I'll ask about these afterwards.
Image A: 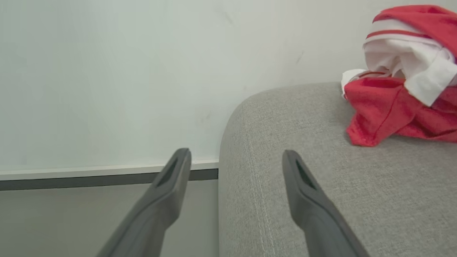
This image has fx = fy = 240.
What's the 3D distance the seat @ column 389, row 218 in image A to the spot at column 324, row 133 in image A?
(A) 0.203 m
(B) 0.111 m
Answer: (B)
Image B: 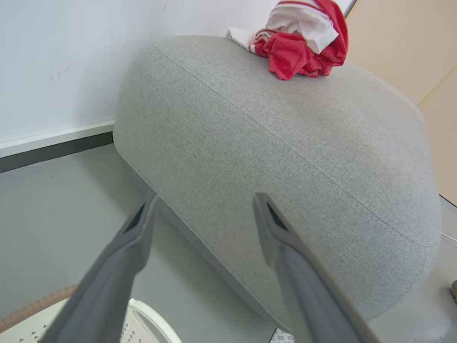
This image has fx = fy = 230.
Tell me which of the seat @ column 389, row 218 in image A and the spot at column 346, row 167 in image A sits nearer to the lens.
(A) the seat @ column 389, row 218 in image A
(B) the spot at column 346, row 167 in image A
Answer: (A)
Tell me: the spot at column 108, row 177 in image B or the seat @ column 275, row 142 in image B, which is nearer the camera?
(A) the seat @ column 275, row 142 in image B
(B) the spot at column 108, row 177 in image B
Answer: (A)
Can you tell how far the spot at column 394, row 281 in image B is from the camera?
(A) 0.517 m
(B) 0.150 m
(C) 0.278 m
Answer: (C)
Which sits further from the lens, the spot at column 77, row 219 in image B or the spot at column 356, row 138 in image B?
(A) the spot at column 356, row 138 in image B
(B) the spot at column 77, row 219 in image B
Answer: (B)
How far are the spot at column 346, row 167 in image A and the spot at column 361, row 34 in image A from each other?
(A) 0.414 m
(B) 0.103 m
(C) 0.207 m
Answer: (A)
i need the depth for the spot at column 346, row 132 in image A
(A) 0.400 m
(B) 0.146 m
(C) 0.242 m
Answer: (C)
